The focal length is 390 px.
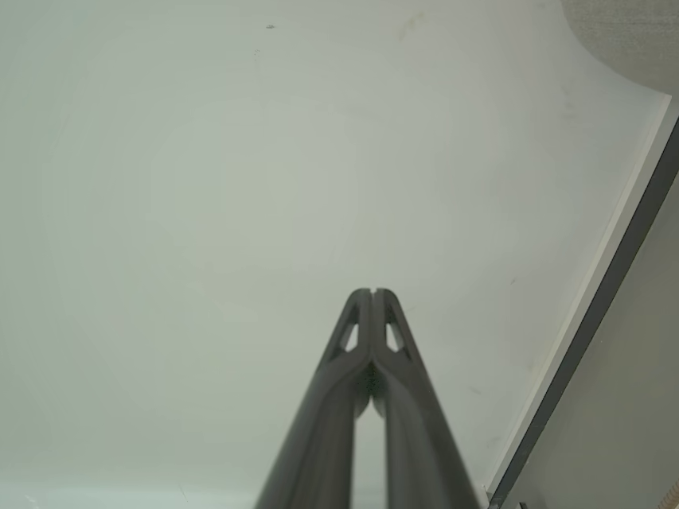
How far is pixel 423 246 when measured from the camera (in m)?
0.62

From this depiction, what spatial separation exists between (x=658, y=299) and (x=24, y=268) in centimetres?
101.2

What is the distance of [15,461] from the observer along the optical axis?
35.99 inches

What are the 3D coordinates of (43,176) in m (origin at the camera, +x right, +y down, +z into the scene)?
(-0.412, -0.109, 0.577)

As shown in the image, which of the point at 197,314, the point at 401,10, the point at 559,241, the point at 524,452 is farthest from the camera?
the point at 524,452

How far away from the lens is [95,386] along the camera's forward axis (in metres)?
0.79

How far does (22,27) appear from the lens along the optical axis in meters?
0.48

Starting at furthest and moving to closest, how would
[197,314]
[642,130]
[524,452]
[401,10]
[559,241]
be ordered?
[524,452]
[197,314]
[559,241]
[642,130]
[401,10]

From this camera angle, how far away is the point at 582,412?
717mm

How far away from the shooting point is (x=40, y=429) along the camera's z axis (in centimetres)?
85.7

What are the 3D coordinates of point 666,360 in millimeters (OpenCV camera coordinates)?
(498, 161, 530)

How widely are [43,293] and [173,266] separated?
0.763 feet

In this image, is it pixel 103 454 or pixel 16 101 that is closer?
pixel 16 101

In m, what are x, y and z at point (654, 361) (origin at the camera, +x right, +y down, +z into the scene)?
(0.498, 0.169, 0.553)

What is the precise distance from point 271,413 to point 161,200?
488 mm

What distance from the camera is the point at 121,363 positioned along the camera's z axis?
0.76 metres

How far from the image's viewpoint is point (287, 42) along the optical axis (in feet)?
1.59

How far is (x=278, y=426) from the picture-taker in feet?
2.79

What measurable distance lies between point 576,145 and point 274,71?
0.43 meters

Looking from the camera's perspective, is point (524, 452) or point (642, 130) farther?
point (524, 452)

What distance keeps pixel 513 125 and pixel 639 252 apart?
330mm

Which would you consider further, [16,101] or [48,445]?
[48,445]

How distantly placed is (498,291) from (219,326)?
19.67 inches
